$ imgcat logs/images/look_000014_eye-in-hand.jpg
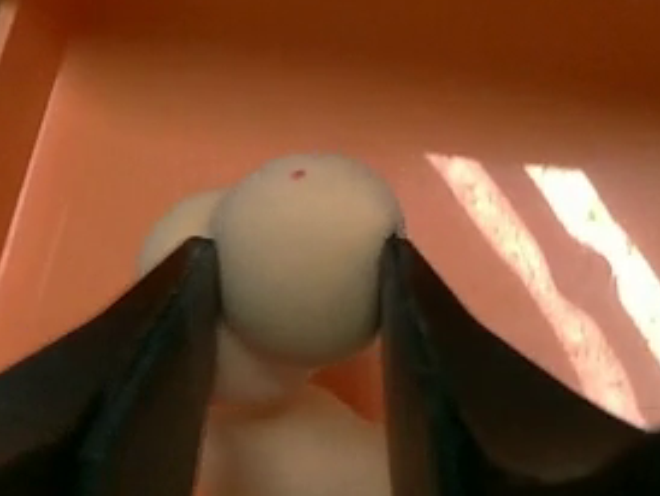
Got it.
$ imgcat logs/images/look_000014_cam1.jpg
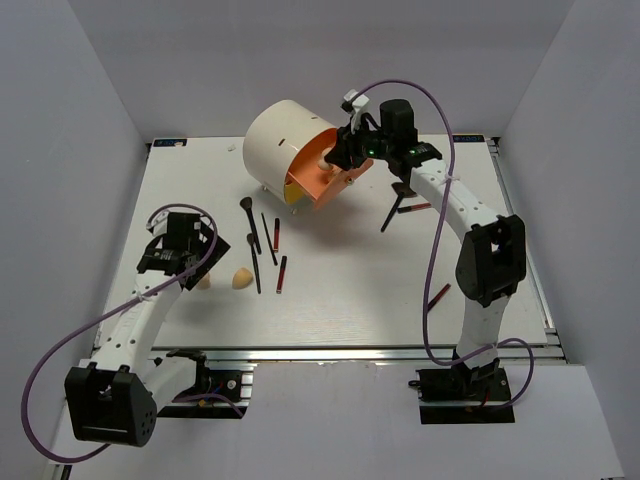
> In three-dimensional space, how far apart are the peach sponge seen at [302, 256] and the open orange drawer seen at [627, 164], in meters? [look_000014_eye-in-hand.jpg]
0.098
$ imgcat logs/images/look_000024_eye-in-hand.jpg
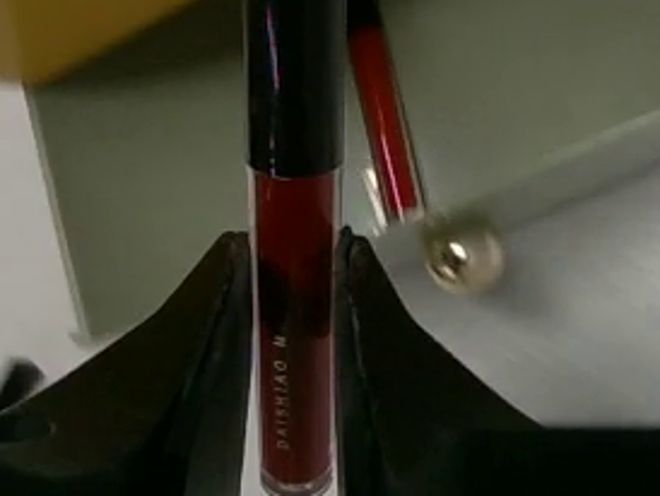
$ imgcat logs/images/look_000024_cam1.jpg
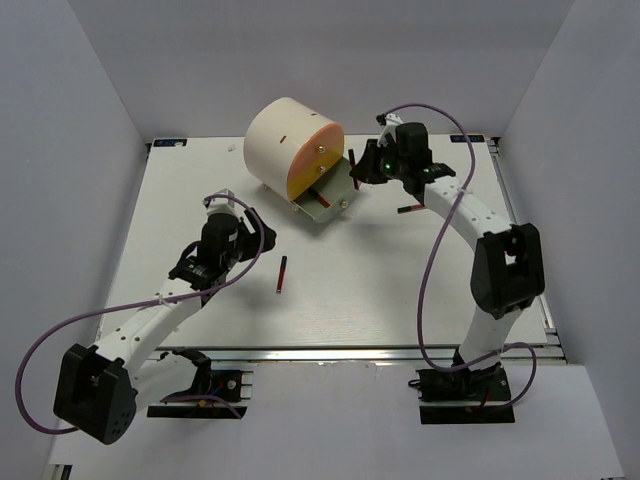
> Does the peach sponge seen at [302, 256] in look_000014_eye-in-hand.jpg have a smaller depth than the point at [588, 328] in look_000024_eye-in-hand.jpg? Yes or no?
Yes.
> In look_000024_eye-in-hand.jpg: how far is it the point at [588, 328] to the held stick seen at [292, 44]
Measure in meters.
0.216
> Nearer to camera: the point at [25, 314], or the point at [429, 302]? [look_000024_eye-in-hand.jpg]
point at [429, 302]
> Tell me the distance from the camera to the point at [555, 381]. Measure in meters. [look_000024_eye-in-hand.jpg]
0.313
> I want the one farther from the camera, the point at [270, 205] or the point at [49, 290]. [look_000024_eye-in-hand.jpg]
point at [49, 290]
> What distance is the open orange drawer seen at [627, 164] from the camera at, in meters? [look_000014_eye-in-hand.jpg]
0.208
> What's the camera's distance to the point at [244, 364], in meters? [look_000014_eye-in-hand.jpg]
0.156
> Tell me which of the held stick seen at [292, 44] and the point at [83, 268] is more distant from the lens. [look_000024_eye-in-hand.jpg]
point at [83, 268]
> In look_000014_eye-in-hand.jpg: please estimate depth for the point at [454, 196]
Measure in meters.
0.212
